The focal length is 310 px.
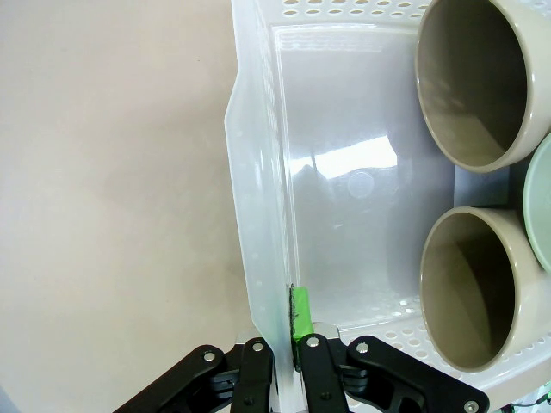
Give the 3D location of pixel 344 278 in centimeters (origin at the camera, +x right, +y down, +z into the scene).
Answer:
(4.4, 4.2, 19.0)

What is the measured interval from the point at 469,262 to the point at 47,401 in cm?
44.0

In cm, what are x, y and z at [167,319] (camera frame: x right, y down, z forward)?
(-7.6, 7.7, 20.2)

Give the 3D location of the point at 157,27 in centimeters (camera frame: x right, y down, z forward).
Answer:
(-6.9, -10.8, 15.3)

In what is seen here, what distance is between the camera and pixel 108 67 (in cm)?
15.8

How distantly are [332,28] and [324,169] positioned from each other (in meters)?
0.081

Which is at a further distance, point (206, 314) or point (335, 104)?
point (206, 314)

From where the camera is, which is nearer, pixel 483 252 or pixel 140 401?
pixel 140 401

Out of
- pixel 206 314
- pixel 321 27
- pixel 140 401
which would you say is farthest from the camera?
pixel 206 314

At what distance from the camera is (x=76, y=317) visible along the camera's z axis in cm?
20.5

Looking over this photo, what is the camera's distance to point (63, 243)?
7.42 inches

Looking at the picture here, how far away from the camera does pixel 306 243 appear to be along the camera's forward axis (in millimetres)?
184

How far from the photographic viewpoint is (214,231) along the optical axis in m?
0.185

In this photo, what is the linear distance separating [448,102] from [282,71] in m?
0.091

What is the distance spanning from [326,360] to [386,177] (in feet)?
0.380

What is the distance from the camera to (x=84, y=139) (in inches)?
6.69

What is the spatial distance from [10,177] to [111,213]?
10.1 centimetres

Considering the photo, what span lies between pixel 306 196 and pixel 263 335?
0.094 meters

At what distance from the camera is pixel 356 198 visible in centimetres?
17.8

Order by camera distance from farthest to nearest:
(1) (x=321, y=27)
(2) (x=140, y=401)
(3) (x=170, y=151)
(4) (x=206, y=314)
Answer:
(4) (x=206, y=314) → (3) (x=170, y=151) → (1) (x=321, y=27) → (2) (x=140, y=401)

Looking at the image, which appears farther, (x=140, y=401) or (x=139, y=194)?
(x=139, y=194)

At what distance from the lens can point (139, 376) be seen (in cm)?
22.1

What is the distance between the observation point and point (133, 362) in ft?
0.708
